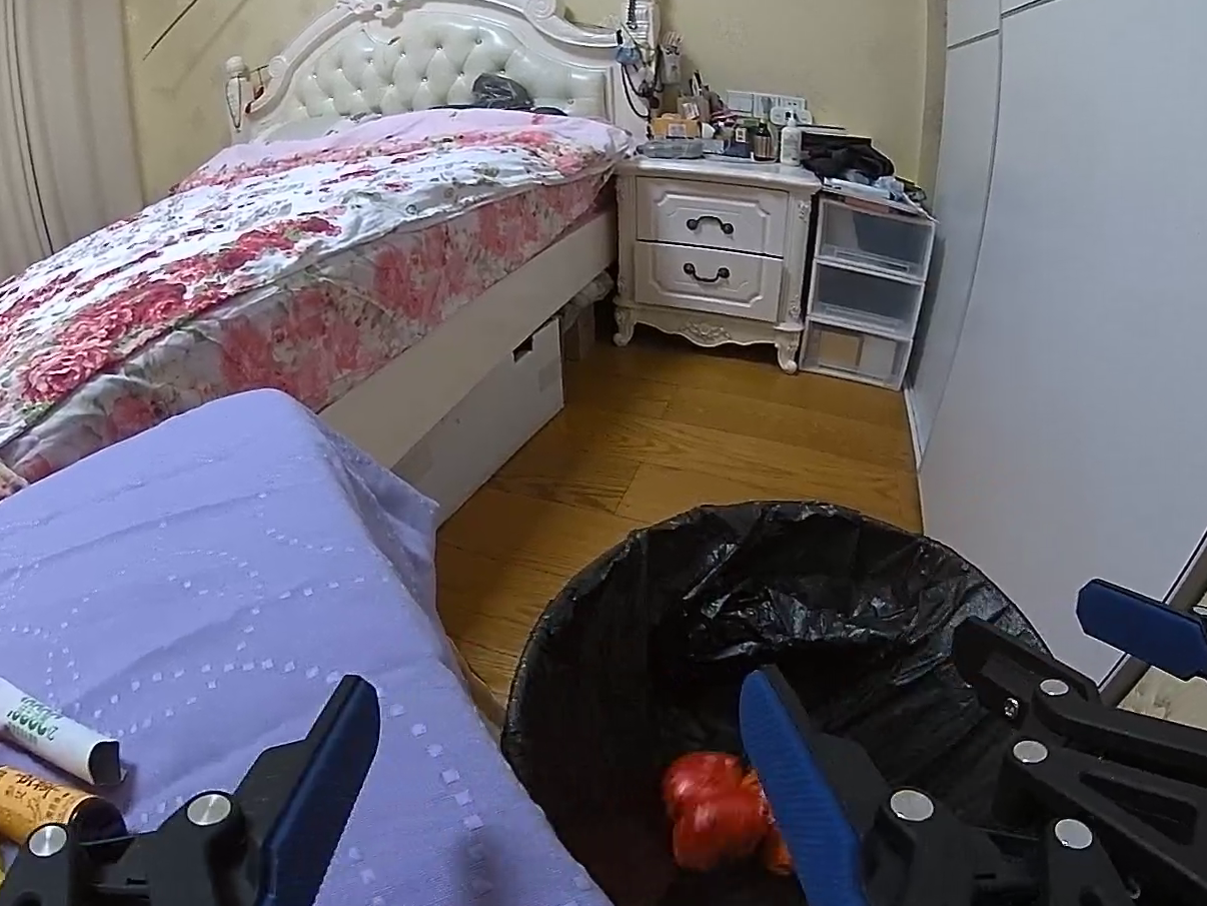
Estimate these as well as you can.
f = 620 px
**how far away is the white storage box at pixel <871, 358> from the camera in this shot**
60.3 inches

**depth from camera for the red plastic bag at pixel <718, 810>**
11.0 inches

